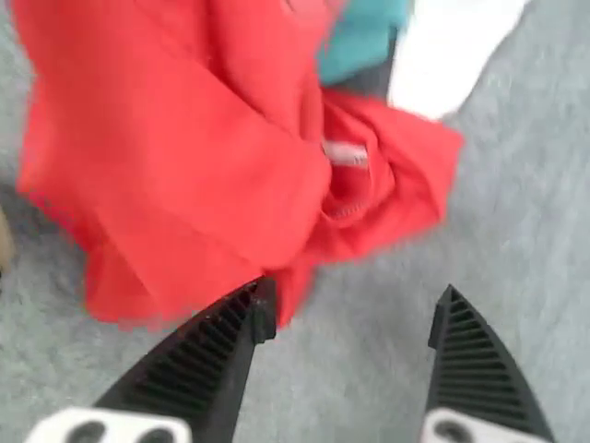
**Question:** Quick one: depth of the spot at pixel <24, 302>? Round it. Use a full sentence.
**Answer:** The spot at pixel <24, 302> has a depth from the camera of 21 centimeters.

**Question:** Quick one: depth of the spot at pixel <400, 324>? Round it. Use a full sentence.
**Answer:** The spot at pixel <400, 324> has a depth from the camera of 24 centimeters.

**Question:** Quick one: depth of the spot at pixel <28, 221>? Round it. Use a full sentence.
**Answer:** The spot at pixel <28, 221> has a depth from the camera of 20 centimeters.

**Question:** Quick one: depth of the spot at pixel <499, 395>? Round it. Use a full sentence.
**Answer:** The spot at pixel <499, 395> has a depth from the camera of 8 centimeters.

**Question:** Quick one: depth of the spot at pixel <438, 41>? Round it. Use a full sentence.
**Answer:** The spot at pixel <438, 41> has a depth from the camera of 19 centimeters.

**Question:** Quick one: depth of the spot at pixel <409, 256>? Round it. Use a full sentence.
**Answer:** The spot at pixel <409, 256> has a depth from the camera of 23 centimeters.

